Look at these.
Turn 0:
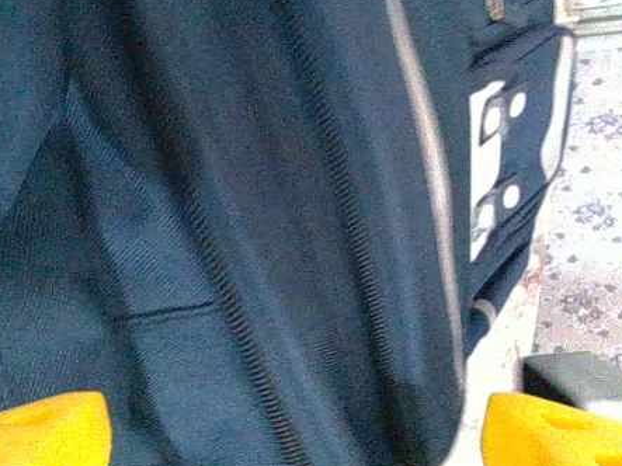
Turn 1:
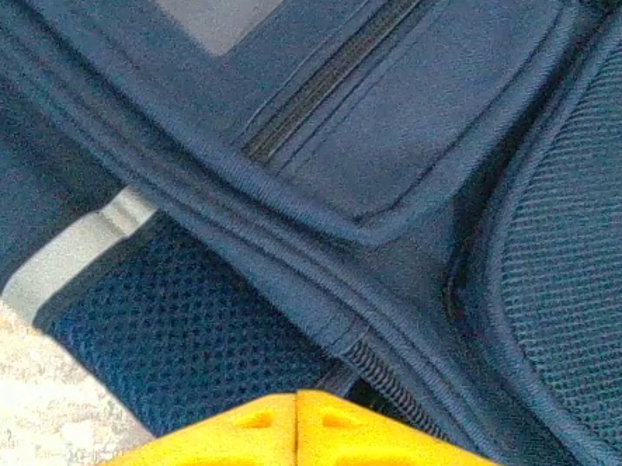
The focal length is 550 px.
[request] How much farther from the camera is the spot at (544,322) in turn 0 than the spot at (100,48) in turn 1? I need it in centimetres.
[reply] 59.9 centimeters
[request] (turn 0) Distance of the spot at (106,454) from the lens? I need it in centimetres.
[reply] 9.2 centimeters
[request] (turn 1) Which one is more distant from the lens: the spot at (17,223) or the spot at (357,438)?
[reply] the spot at (17,223)
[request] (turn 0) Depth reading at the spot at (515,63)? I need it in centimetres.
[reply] 31.3 centimeters
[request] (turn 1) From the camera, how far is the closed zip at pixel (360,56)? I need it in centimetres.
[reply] 14.9 centimeters
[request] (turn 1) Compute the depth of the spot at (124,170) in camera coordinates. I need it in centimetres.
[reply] 13.1 centimeters
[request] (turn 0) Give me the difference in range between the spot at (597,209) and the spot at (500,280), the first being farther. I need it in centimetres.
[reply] 31.4 centimeters
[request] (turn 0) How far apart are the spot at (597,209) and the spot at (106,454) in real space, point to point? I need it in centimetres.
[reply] 73.5 centimeters
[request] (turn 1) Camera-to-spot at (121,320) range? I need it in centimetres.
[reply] 13.6 centimeters
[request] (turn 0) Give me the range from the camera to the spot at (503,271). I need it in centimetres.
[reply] 39.7 centimeters
